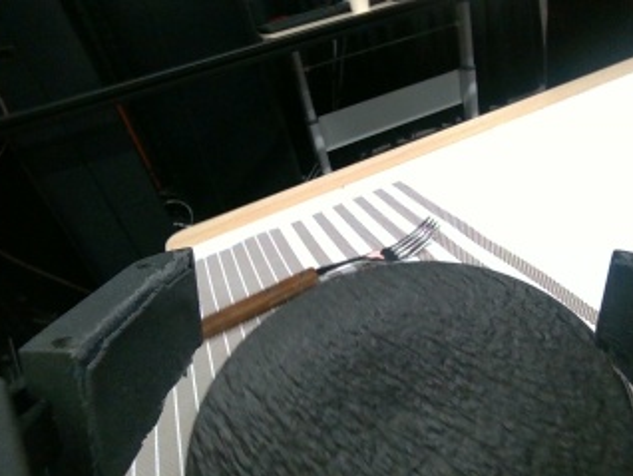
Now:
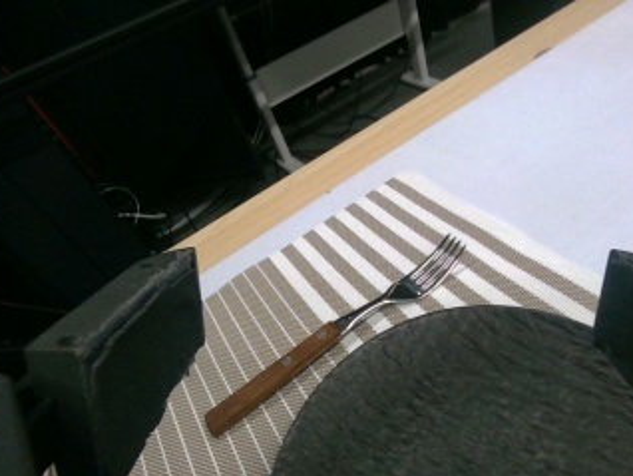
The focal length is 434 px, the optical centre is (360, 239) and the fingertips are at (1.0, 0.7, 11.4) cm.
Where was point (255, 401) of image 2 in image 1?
[236, 318]
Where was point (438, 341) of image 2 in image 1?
[391, 284]
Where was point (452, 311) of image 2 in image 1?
[409, 263]
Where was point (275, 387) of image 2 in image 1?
[255, 311]
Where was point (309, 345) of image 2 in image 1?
[290, 282]
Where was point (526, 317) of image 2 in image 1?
[471, 273]
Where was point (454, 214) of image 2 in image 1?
[438, 206]
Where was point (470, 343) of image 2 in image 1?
[419, 288]
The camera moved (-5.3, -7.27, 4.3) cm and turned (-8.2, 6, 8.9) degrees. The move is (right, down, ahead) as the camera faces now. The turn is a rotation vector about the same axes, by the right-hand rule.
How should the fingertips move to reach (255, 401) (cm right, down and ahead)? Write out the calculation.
In image 1: (236, 318)
Lens distortion: small
With the camera's turn undone = (236, 318) rotated by (8.2, -6, -8.9) degrees = (197, 279)
Shift in y = 279 - 401 = -122 px
Pixels from centre = 279 - 239 = 40 px
Depth = (focal length * move down - pixels from centre * move ahead) / shift = (434 * (-7.27) - 40 * 4.3) / (-122) = (-3155.18 - 172) / (-122) = -3327.18 / (-122) = 27.3 cm
Right of the camera = (x - centre x) * depth / focal length = (255 - 360) * 27.3 / 434 = -6.6 cm
Down from the camera = (y - centre y) * depth / focal length = (401 - 239) * 27.3 / 434 = 10.2 cm
From the fingertips = (right, down, depth) - fingertips = (-6.6, 10.2, 27.3) - (1.0, 0.7, 11.4) = (-7.6, 9.5, 15.9) cm
Would the fingertips close on that exact spot? no
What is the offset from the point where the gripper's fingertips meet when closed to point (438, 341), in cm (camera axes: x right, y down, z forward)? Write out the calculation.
In image 1: (391, 284)
Lens distortion: small
With the camera's turn undone = (391, 284) rotated by (8.2, -6, -8.9) degrees = (347, 220)
Shift in y = 220 - 341 = -121 px
Pixels from centre = 220 - 239 = -19 px
Depth = (focal length * move down - pixels from centre * move ahead) / shift = (434 * (-7.27) - (-19) * 4.3) / (-121) = (-3155.18 - (-81.7)) / (-121) = -3073.48 / (-121) = 25.4 cm
Right of the camera = (x - centre x) * depth / focal length = (438 - 360) * 25.4 / 434 = 4.6 cm
Down from the camera = (y - centre y) * depth / focal length = (341 - 239) * 25.4 / 434 = 6.0 cm
From the fingertips = (right, down, depth) - fingertips = (4.6, 6.0, 25.4) - (1.0, 0.7, 11.4) = (3.6, 5.3, 14.0) cm
Would the fingertips close on that exact spot? no
